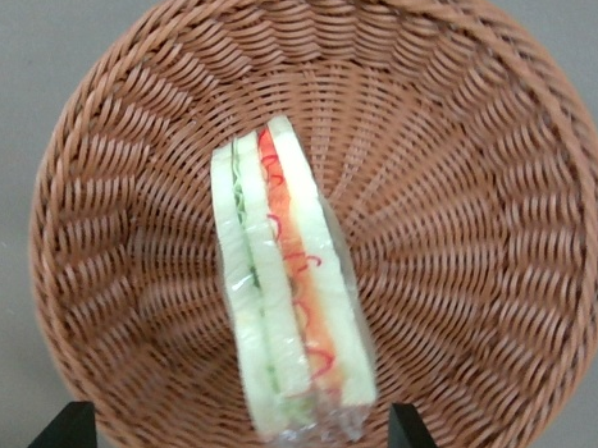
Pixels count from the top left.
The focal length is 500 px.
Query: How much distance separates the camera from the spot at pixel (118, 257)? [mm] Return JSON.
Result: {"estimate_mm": 287}
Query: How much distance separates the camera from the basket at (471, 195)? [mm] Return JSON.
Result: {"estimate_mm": 282}
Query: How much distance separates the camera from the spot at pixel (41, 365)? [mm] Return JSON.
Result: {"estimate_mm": 312}
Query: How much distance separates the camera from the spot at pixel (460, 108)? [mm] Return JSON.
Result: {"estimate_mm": 270}
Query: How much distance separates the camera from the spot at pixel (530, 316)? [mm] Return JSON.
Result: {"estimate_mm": 273}
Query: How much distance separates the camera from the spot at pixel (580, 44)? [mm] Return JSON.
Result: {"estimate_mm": 286}
